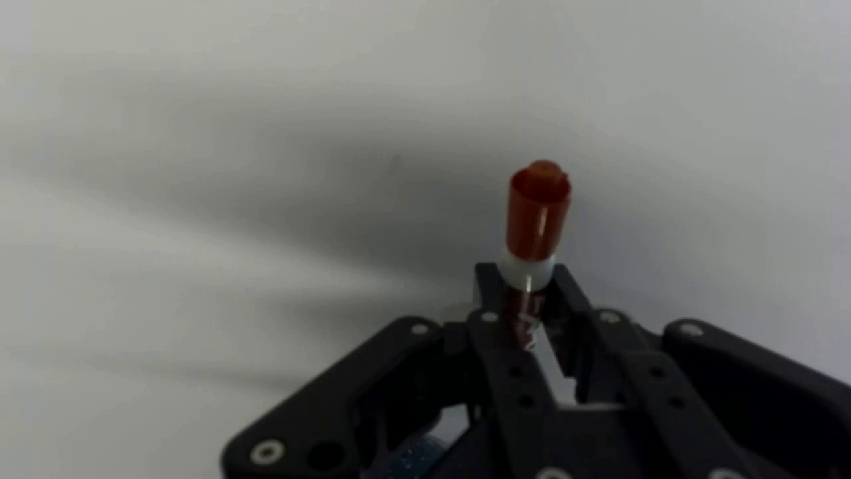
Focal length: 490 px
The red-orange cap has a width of 16 millimeters.
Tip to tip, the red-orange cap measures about 30 millimeters.
